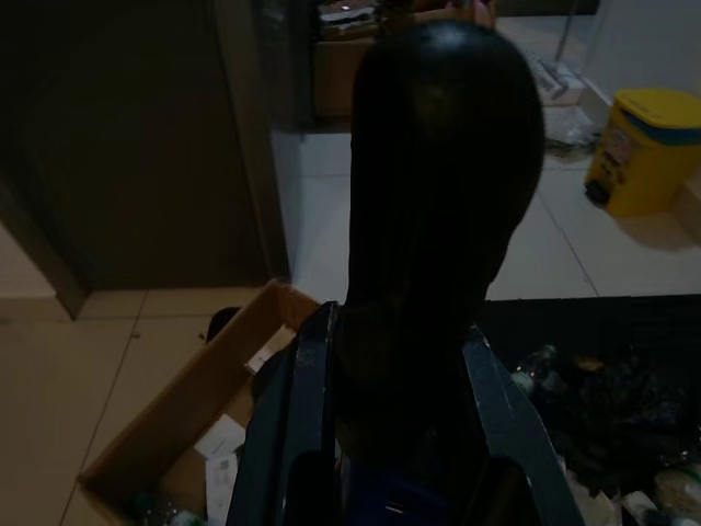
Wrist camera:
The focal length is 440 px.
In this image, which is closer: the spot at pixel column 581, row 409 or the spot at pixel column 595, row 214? spot at pixel column 581, row 409
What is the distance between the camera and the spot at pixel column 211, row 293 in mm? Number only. 854
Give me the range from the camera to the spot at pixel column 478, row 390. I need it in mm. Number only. 69
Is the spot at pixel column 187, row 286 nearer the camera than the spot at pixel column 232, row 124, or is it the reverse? spot at pixel column 232, row 124
